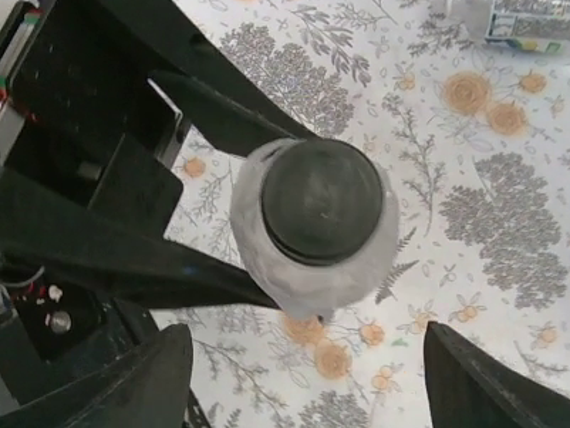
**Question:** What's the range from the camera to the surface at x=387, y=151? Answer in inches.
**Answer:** 19.1 in

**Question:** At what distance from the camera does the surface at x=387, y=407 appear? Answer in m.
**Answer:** 0.429 m

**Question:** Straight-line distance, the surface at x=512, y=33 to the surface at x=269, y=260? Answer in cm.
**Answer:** 36.9 cm

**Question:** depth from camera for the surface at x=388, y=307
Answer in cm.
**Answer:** 44.9 cm

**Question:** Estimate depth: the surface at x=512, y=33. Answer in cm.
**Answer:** 44.4 cm

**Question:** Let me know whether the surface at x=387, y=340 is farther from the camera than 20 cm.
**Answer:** yep

